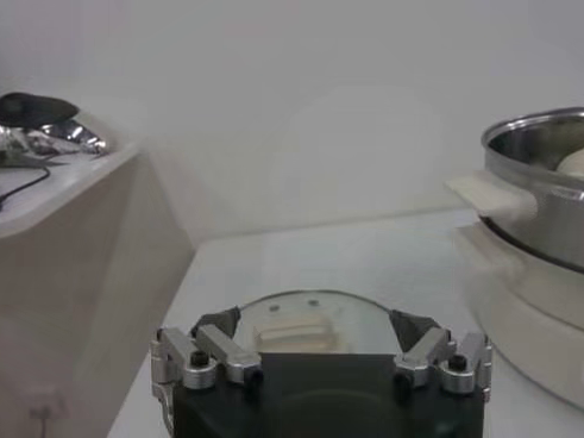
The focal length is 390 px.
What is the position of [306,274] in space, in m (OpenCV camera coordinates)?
(0.023, 0.086, 0.613)

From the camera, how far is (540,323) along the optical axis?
33.9 centimetres

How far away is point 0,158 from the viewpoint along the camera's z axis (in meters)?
0.640

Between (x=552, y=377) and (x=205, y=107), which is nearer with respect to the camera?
(x=552, y=377)

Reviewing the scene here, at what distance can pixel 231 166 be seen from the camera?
719mm

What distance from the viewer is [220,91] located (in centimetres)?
66.6

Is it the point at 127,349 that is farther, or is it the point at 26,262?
the point at 127,349

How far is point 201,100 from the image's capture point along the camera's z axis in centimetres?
67.4

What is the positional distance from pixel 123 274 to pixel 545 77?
87.0 cm

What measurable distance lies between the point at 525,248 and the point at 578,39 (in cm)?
49.6

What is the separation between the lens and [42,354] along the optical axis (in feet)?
3.027

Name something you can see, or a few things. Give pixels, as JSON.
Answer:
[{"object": "cover", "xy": [299, 312]}]

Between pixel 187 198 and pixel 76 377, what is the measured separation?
1.866 feet

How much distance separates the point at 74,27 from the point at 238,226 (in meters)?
0.428

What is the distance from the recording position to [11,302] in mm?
866

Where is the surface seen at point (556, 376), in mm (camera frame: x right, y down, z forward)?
(237, 141, 341)

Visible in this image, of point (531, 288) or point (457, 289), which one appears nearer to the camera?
point (531, 288)

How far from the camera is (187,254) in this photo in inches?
31.41
